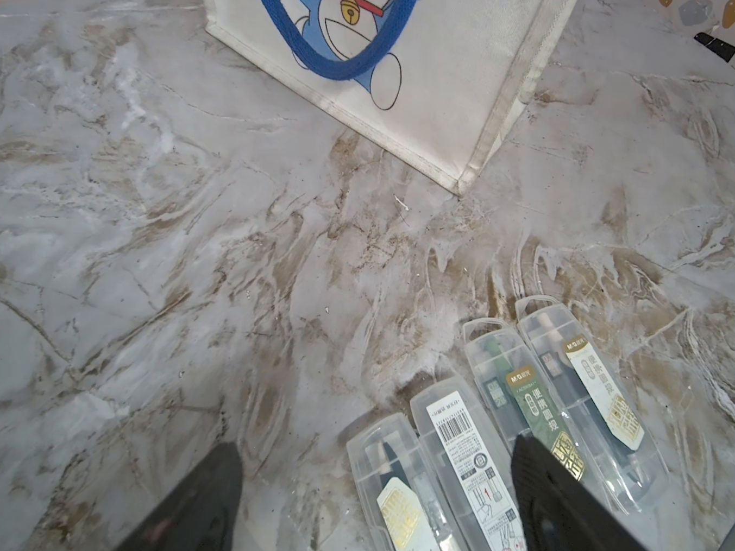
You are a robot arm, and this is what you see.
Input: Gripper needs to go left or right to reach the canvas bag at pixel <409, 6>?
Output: right
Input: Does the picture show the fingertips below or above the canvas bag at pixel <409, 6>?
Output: below
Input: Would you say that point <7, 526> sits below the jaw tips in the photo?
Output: yes
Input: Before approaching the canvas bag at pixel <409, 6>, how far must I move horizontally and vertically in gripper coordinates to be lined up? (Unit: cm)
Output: right: 1.8, up: 11.2
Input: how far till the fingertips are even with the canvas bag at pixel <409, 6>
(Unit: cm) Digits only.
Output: 19.4
